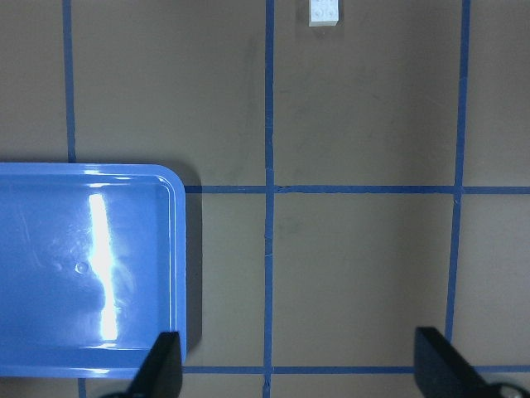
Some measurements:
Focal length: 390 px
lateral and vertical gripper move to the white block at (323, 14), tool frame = 52 millimetres to the right and 237 millimetres up
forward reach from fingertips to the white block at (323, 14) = 310 millimetres
